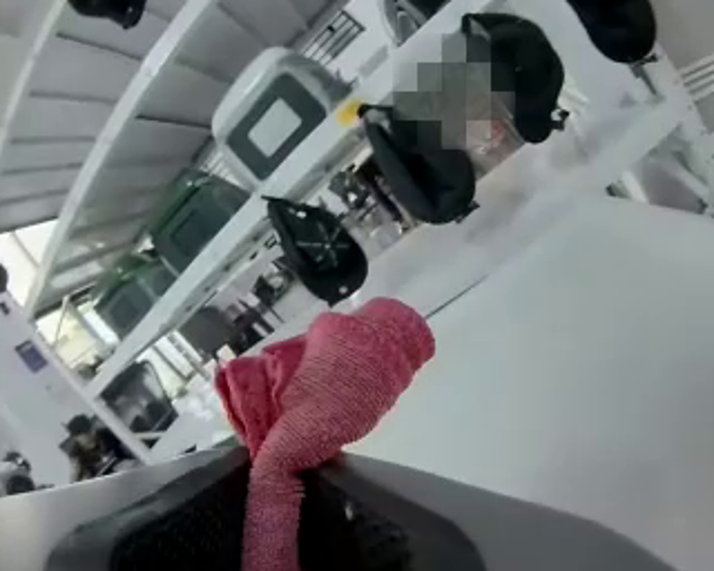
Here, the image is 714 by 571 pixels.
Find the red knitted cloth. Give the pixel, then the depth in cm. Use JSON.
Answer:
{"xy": [313, 375], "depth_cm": 9.9}

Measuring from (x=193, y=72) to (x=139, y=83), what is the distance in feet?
0.635

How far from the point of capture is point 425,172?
1.928 feet

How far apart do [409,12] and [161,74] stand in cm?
61.6

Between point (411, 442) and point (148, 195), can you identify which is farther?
point (148, 195)

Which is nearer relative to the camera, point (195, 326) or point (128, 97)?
point (128, 97)

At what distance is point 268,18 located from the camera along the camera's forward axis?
817mm

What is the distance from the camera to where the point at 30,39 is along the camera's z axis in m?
0.973

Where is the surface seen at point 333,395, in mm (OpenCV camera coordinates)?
(-6, 33, 98)

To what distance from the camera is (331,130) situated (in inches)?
24.79

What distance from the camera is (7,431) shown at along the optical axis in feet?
7.492

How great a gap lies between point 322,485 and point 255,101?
793 millimetres

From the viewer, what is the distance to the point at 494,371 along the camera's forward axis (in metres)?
0.360

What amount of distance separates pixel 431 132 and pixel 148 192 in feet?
3.609

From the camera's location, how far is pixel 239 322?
2.571 metres

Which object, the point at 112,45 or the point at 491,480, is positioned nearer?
the point at 491,480

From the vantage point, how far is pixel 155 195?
1.202 metres

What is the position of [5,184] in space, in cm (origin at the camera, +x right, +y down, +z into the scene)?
(-129.5, -40.1, 80.7)
